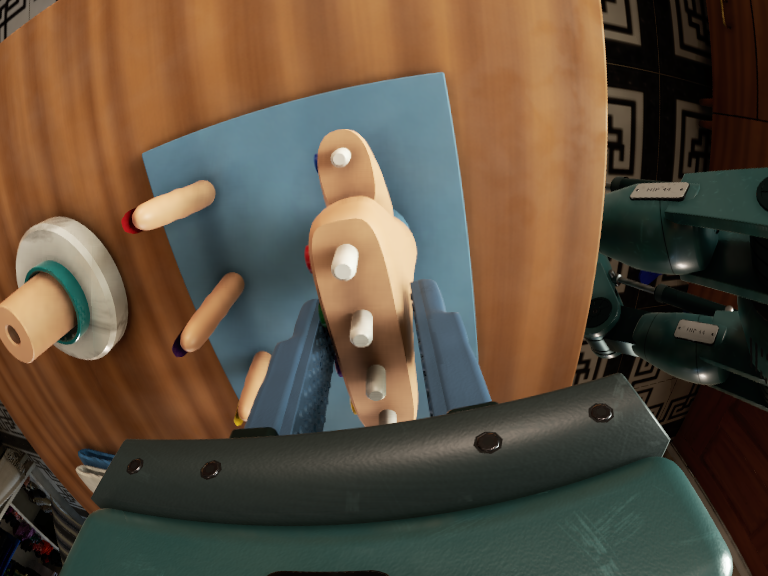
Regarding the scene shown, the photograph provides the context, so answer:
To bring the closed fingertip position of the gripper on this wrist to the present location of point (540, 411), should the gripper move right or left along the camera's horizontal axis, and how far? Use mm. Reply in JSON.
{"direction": "right", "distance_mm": 32}

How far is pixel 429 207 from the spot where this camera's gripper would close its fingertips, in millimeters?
97

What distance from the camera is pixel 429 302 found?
0.128 metres

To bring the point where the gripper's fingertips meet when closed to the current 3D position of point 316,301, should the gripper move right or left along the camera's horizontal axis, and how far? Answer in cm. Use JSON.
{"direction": "left", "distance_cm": 2.2}

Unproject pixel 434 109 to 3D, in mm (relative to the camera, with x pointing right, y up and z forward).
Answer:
(29, 103, 197)

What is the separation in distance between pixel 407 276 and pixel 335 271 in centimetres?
7.3

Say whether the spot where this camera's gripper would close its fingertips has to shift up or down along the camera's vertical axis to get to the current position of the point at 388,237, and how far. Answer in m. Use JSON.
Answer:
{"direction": "up", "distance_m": 0.026}

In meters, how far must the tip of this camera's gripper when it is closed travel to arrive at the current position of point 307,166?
0.108

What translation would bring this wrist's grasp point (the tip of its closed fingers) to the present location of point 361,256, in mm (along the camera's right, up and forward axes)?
(-2, 19, -39)

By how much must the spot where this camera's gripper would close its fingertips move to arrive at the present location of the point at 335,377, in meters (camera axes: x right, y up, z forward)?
(-0.032, -0.059, 0.126)

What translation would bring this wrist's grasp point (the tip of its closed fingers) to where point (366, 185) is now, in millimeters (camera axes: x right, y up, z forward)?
(-3, 52, -2)

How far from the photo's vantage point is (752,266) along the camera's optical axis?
0.267 meters

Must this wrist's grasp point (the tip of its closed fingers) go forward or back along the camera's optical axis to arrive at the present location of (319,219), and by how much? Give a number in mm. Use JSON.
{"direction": "back", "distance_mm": 42}

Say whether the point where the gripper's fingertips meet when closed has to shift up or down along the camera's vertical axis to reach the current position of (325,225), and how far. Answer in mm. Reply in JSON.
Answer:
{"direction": "up", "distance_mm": 28}

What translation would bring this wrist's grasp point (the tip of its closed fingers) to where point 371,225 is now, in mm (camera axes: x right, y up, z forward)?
(1, 28, -43)

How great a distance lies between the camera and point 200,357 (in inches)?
11.11

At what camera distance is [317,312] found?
0.138 meters

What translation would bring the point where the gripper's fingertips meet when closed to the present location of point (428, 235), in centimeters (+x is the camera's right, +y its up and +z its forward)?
(3.3, 4.2, 7.8)

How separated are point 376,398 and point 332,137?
102 mm

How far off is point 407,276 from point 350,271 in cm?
7.2
